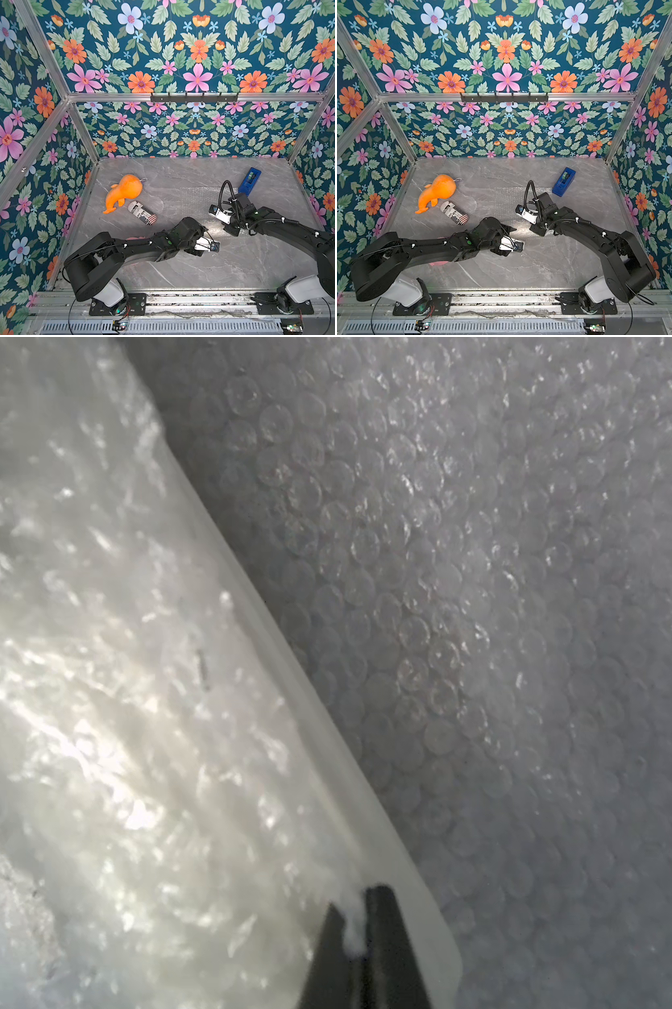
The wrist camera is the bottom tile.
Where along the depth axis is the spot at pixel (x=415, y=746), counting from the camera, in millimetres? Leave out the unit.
158
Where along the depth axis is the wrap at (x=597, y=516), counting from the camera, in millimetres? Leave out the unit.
161
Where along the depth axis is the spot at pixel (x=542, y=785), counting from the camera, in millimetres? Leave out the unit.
166
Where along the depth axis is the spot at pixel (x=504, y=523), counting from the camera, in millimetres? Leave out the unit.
155
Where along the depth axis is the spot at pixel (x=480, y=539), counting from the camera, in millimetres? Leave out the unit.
154
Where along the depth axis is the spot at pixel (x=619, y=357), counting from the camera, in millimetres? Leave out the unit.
157
